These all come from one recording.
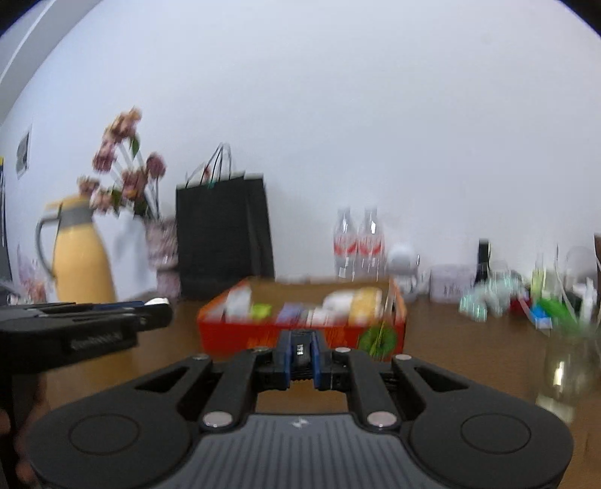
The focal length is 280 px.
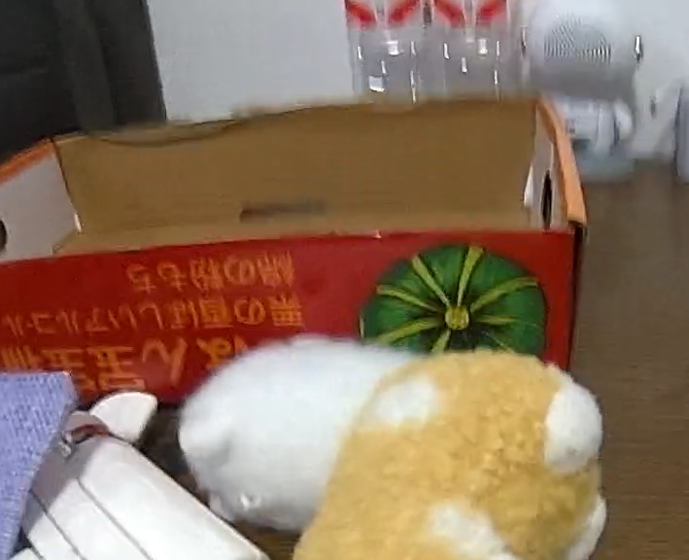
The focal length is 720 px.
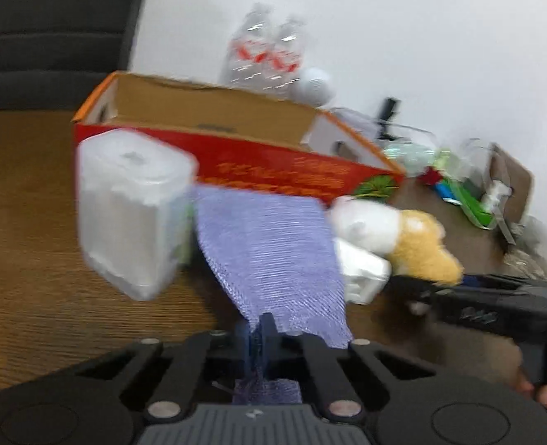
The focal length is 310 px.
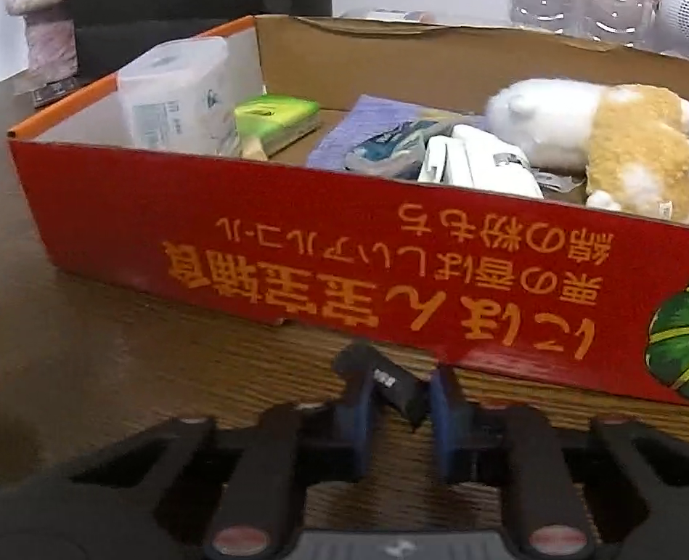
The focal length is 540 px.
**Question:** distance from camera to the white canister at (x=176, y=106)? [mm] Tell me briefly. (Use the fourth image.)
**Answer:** Roughly 221 mm from the viewpoint.

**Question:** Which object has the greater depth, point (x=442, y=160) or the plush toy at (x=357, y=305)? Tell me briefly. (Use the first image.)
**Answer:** The more distant is point (x=442, y=160).

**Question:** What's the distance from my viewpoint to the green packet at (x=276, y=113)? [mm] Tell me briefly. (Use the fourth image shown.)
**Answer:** Estimated at 324 mm.

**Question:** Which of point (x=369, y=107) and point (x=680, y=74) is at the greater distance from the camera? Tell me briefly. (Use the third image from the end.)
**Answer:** Point (x=680, y=74), it's more distant.

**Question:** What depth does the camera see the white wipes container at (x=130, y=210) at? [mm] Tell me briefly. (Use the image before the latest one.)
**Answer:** It's about 134 mm away.

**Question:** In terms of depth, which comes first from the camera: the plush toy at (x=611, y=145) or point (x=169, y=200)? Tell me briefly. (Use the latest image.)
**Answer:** That would be point (x=169, y=200).

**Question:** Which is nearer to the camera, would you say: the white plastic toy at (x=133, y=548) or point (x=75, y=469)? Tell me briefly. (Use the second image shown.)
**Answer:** The white plastic toy at (x=133, y=548), it seems.

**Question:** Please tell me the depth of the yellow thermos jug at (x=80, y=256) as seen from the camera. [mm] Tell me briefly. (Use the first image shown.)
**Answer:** I'd say 402 mm.

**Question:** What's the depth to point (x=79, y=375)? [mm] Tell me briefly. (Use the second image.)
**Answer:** 270 mm from the camera.

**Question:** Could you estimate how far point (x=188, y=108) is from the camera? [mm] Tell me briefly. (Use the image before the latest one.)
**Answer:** Around 407 mm.

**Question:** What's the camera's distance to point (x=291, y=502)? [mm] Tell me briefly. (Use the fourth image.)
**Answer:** It's about 68 mm away.

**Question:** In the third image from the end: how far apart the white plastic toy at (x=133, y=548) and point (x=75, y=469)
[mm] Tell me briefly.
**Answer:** roughly 45 mm

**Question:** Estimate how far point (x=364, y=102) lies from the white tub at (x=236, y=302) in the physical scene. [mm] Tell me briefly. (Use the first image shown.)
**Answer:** Just about 578 mm.

